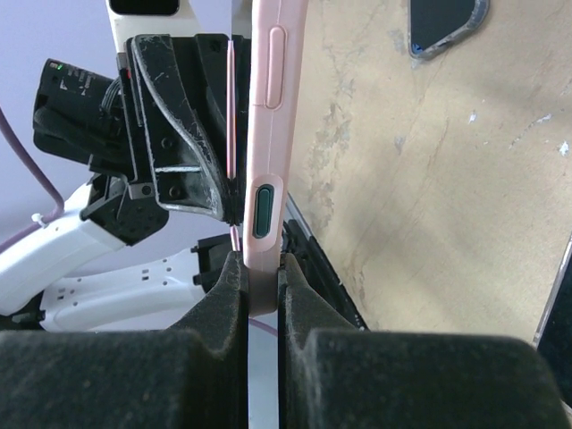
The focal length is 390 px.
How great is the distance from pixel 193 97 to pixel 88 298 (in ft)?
1.082

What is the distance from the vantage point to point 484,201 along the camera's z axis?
26.2 centimetres

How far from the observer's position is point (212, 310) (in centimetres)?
8.8

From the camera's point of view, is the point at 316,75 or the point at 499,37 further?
the point at 316,75

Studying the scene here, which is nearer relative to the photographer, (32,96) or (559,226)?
(559,226)

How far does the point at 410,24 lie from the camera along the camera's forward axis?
325mm

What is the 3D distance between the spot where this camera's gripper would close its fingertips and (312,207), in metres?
0.402

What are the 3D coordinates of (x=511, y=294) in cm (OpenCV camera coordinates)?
(13.7, 4.9, 24.0)

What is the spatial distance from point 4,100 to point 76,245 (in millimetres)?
373

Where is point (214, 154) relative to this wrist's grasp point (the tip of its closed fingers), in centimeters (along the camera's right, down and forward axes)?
(-2.9, -4.9, 4.9)

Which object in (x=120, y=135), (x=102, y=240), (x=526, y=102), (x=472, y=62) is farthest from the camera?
(x=102, y=240)

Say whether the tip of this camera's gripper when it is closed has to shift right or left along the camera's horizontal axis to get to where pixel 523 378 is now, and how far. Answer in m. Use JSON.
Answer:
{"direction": "right", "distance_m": 0.028}

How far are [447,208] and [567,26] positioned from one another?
12.9cm

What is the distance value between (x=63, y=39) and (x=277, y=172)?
1.992 feet

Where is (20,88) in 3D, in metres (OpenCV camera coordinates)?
(-0.405, -0.193, 0.571)

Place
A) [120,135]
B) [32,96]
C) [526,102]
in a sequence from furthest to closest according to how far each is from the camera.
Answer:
[32,96] → [120,135] → [526,102]

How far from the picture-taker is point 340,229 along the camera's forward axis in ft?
1.522

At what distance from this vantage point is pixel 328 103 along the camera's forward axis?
19.65 inches

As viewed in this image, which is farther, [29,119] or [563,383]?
[29,119]

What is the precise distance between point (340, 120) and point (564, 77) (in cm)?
27.2

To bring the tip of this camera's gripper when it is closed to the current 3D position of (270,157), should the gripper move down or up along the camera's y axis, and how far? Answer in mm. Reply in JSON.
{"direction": "up", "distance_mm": 33}

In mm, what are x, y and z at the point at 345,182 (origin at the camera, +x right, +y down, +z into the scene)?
(68, -36, 452)

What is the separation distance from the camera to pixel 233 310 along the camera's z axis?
8.8cm

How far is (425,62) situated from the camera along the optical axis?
319mm

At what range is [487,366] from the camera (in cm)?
3.3

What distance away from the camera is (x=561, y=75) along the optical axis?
0.702ft

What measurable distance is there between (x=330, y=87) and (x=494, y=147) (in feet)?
0.919
